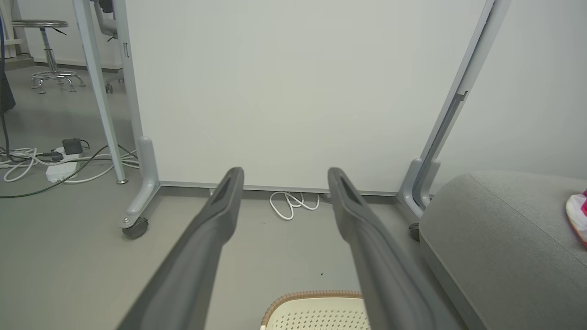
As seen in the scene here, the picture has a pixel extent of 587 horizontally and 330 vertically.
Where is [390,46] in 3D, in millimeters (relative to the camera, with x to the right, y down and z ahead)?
(280, -318, 632)

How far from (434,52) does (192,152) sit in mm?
809

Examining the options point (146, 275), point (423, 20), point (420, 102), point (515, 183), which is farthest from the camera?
point (420, 102)

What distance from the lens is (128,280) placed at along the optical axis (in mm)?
533

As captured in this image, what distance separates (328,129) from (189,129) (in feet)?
1.449

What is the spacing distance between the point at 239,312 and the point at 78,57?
3.188m

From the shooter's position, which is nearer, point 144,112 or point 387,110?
point 144,112

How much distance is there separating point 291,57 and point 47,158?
1.074 metres

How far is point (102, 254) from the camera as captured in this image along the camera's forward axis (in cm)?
58.1

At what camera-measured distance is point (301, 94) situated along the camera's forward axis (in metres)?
0.674

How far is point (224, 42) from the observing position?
588 mm

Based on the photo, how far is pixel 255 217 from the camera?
2.577ft

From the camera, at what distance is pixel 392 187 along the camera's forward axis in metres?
0.890

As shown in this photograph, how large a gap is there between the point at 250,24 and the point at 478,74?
716 millimetres

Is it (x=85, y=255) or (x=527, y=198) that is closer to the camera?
(x=527, y=198)

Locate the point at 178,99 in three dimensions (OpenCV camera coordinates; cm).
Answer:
(-33.2, -17.0, 64.4)

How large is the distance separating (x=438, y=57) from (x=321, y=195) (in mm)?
620

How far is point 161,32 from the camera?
0.560 metres

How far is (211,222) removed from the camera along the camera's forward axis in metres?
0.076

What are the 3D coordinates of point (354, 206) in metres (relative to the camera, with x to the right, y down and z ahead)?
(0.020, 0.016, 0.072)

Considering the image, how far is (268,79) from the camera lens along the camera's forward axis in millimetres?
644

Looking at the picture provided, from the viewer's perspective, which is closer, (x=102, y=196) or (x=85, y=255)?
(x=85, y=255)

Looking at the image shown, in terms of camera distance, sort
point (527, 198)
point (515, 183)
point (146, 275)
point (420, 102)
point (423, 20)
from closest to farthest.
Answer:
point (527, 198)
point (515, 183)
point (146, 275)
point (423, 20)
point (420, 102)
